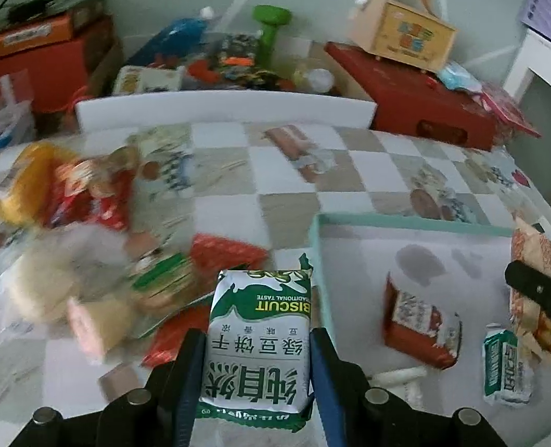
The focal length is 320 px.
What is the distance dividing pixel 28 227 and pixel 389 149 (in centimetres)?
43.1

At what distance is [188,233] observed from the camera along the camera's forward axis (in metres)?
0.27

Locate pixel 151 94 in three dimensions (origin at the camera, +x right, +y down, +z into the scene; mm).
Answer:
(-148, -162, 350)

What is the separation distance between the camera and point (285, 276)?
0.438ft

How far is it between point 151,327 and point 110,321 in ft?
0.11

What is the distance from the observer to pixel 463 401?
19.8 cm

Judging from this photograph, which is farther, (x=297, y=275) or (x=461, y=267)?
(x=461, y=267)

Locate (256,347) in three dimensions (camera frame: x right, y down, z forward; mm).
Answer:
(-6, 45, 110)

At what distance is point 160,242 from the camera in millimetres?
256

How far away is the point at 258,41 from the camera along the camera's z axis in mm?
559

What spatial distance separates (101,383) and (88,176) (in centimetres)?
15.8

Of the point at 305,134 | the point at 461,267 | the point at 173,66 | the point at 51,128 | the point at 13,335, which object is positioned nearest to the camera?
the point at 13,335

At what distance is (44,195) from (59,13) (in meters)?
0.36

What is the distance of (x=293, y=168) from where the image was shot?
34.1 centimetres

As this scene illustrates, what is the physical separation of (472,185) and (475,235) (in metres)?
0.13

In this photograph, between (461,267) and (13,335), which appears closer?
(13,335)

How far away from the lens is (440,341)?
20.4 centimetres

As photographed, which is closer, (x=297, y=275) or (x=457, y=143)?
(x=297, y=275)

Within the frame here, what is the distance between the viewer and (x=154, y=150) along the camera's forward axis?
12.51 inches

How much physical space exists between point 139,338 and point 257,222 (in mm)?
144

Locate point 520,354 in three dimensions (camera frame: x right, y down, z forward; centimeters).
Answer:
(21.8, 10.5, 20.1)

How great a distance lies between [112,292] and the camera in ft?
0.71

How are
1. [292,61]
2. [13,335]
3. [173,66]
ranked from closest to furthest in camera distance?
[13,335], [173,66], [292,61]
